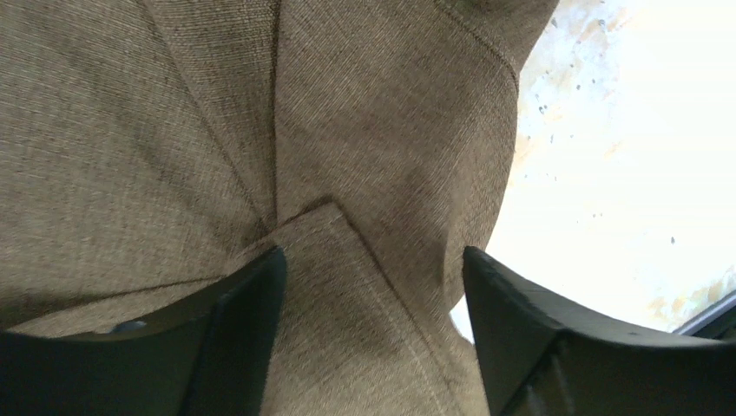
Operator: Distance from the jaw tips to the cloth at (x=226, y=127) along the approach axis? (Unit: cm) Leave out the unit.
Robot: 3.9
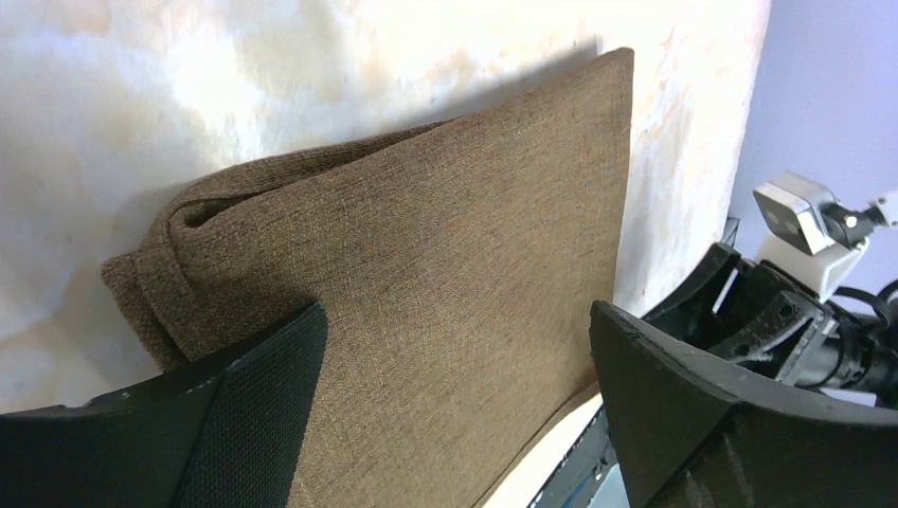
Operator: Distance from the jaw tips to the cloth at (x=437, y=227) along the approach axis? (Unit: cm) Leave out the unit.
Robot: 3.8
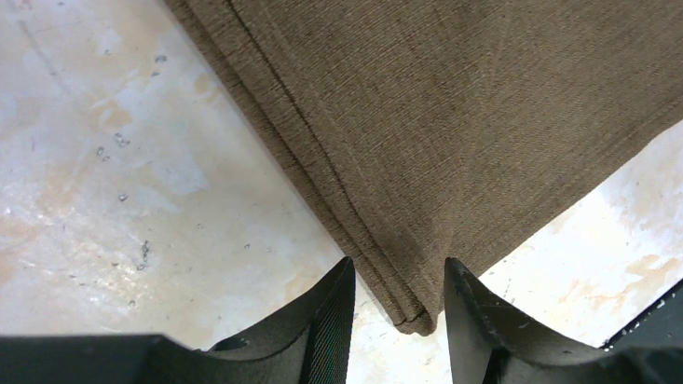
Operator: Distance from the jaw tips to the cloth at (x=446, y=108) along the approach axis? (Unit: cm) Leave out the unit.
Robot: 5.2
